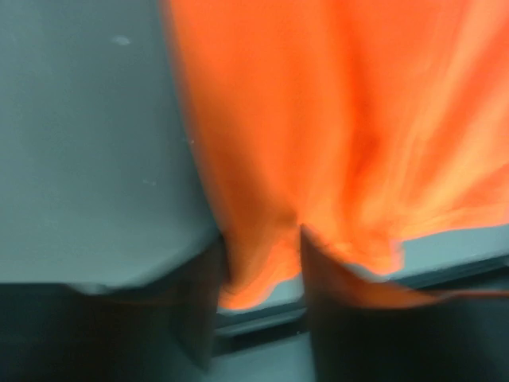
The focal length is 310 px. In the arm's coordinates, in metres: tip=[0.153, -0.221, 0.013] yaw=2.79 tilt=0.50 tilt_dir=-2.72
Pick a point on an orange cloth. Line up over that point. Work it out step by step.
Orange cloth: pixel (348, 118)
Going straight down, the gripper lands at: (257, 226)
Offset right in the picture ≈ 0.044 m
Offset up in the picture ≈ 0.049 m
Picture right, in the arm's axes = (cos(yaw), sin(yaw)) = (cos(2.79), sin(2.79)) = (-0.939, 0.344)
Picture up, in the arm's axes = (-sin(yaw), cos(yaw)) = (-0.344, -0.939)
Move = offset right × picture right + offset up × picture up = 0.044 × (-0.939, 0.344) + 0.049 × (-0.344, -0.939) = (-0.058, -0.031) m
New position = tip + move = (0.153, -0.221) + (-0.058, -0.031) = (0.095, -0.252) m
Length of the move = √((-0.058)² + (-0.031)²) = 0.066 m
Lined up to begin with (within 0.02 m)? 0.066 ≥ 0.02, so no
